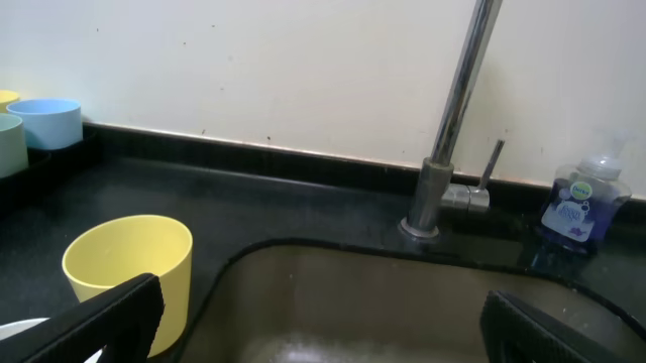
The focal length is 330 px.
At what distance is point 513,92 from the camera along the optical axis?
0.382m

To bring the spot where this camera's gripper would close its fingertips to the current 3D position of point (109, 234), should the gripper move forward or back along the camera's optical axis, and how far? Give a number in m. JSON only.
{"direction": "forward", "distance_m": 0.126}

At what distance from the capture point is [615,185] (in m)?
0.338

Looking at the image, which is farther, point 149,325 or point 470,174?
point 470,174

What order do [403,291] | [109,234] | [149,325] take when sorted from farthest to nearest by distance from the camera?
1. [403,291]
2. [109,234]
3. [149,325]

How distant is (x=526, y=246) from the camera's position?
35.8 centimetres

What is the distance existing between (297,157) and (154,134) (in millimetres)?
186

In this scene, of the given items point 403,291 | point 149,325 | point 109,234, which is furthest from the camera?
point 403,291

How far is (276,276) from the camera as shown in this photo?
0.308 metres

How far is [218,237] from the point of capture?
31.4cm

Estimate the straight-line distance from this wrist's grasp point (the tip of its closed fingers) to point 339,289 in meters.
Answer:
0.223

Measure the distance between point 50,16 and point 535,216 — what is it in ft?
2.101

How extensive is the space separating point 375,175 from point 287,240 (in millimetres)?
153

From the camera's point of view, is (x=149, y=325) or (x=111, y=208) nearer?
(x=149, y=325)

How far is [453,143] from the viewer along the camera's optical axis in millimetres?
325

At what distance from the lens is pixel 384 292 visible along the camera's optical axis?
31.0 cm

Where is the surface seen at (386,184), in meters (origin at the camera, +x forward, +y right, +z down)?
(0.418, 0.079, -0.002)

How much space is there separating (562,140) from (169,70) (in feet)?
1.611

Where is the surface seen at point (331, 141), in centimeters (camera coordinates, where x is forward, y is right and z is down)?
(42.1, 1.1, -5.6)

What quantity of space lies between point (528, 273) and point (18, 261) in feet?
1.492

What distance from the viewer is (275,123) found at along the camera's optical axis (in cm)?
41.7

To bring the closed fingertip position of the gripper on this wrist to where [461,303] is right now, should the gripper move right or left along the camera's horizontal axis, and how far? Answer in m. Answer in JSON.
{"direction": "right", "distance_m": 0.130}

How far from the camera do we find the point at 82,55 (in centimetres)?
40.3

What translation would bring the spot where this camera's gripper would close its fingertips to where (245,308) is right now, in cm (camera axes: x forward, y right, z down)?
(18.6, -6.7, 7.7)

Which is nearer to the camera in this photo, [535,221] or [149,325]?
[149,325]

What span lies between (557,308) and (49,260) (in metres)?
0.455

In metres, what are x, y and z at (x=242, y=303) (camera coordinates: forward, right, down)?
(0.284, -0.069, 0.102)
